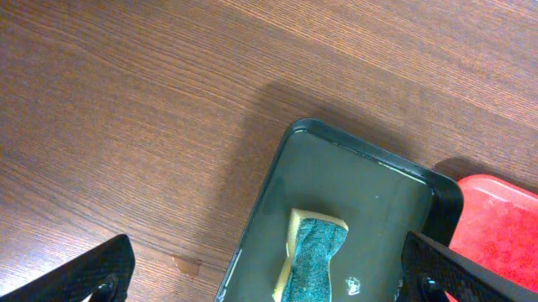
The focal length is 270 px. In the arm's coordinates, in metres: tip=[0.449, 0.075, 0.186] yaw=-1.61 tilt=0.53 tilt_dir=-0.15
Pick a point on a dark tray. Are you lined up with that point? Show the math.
Dark tray: pixel (337, 177)
Where the gripper would land: (257, 196)
Offset right in the picture ≈ 0.086 m
Offset up in the picture ≈ 0.020 m
Picture right, in the arm's axes = (cos(yaw), sin(yaw)) = (cos(-1.61), sin(-1.61)) = (-0.039, -0.999)
Picture up, in the arm's axes = (-sin(yaw), cos(yaw)) = (0.999, -0.039)
Move = offset right × picture right + offset up × picture up = 0.086 × (-0.039, -0.999) + 0.020 × (0.999, -0.039) = (0.017, -0.087) m
Goal = tip + move = (0.449, 0.075) + (0.017, -0.087) = (0.466, -0.012) m
Length of the move = √(0.017² + (-0.087)²) = 0.089 m
Lined up (within 0.02 m)? 0.089 ≥ 0.02, so no
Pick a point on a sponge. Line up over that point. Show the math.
Sponge: pixel (318, 231)
Where the gripper would land: (257, 196)
Offset right in the picture ≈ 0.058 m
Offset up in the picture ≈ -0.030 m
Picture right, in the arm's axes = (cos(yaw), sin(yaw)) = (cos(-1.61), sin(-1.61)) = (-0.039, -0.999)
Picture up, in the arm's axes = (-sin(yaw), cos(yaw)) = (0.999, -0.039)
Move = offset right × picture right + offset up × picture up = 0.058 × (-0.039, -0.999) + (-0.030) × (0.999, -0.039) = (-0.032, -0.057) m
Goal = tip + move = (0.449, 0.075) + (-0.032, -0.057) = (0.417, 0.018) m
Length of the move = √((-0.032)² + (-0.057)²) = 0.065 m
Lined up before the move (within 0.02 m)? 0.065 ≥ 0.02, so no
